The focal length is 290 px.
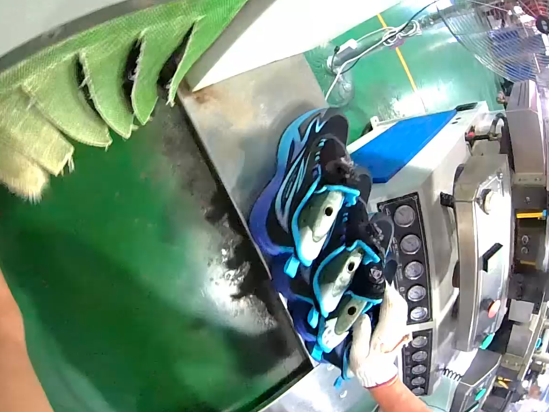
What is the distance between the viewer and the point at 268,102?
1.383 feet

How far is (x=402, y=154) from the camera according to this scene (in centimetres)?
81.3

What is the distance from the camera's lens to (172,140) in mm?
366

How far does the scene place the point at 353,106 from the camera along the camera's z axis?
1.486 meters

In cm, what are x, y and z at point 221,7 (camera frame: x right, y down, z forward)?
(-3.0, -14.0, 16.8)

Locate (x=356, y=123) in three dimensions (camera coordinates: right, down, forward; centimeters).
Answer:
(46.7, -44.2, 151.4)

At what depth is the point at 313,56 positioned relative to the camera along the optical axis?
4.359 feet

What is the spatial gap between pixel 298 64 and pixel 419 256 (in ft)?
1.792

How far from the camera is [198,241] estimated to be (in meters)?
0.399

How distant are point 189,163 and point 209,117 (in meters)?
0.068

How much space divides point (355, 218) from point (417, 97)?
6.507 feet

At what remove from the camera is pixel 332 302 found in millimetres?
364

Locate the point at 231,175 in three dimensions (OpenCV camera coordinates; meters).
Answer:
(-0.059, -0.041, 0.396)

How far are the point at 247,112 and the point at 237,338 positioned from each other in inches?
13.96

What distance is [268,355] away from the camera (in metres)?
0.477

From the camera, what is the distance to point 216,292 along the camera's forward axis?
0.419m
